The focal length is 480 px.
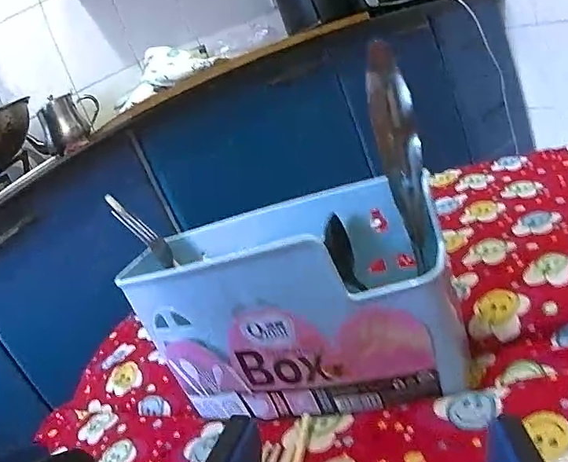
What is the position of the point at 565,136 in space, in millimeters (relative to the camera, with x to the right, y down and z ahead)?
(926, -352, 1410)

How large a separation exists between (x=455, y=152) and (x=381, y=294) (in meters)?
1.17

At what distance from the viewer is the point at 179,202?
86.4 cm

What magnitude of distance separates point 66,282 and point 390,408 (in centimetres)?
66.8

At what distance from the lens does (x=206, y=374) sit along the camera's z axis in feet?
0.92

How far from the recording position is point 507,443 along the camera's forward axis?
92mm

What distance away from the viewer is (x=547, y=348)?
0.25m

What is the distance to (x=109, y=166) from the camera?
78.6 centimetres

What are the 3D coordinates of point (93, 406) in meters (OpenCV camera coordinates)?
(-0.182, 0.152, 0.400)

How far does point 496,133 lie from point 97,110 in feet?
3.80

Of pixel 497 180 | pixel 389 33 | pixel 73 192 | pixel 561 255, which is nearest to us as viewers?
pixel 561 255

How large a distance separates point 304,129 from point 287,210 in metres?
0.74

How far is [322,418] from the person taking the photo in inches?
10.29

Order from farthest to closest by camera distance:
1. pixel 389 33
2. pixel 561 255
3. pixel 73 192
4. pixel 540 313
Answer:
pixel 389 33
pixel 73 192
pixel 561 255
pixel 540 313

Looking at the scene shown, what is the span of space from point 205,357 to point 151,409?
0.424 feet

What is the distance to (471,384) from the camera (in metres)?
0.25

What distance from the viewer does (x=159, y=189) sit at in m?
0.84

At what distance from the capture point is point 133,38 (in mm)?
1261

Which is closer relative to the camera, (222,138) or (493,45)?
(222,138)

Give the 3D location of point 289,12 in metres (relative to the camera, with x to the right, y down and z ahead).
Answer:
(-0.007, -0.642, 1.319)

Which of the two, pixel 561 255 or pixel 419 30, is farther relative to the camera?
pixel 419 30

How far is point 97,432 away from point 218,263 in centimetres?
21.3

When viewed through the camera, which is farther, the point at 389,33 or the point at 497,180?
the point at 389,33
